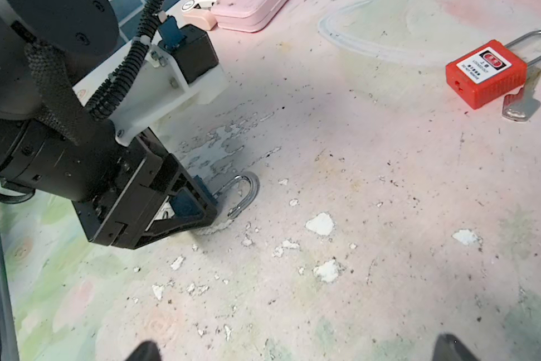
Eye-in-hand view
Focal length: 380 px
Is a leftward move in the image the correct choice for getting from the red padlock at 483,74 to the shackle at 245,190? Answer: Yes
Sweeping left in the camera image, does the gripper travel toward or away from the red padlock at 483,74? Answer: Away from
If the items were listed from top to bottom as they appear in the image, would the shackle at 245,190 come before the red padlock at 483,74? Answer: No
